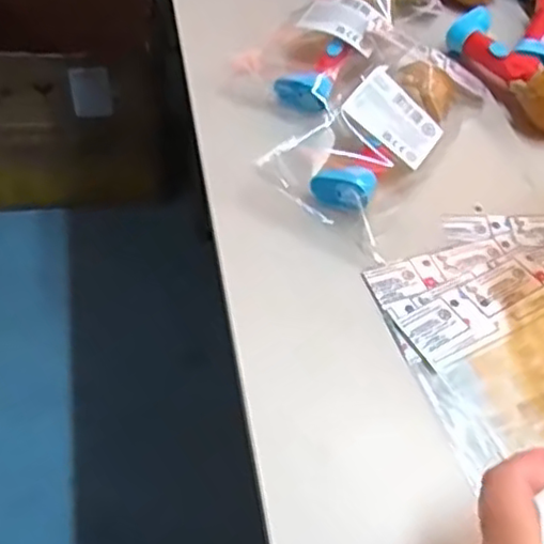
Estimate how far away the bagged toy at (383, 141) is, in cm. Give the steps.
Edge pixels: (437, 51), (319, 221)
Real span ≈ 13.6 cm
Span in the image = √((437 - 319)² + (221 - 51)²) = 207 px
Focal length ≈ 690 px
Depth = focal length · real span / span in the image = 690 · 13.6 / 207 = 45.3 cm
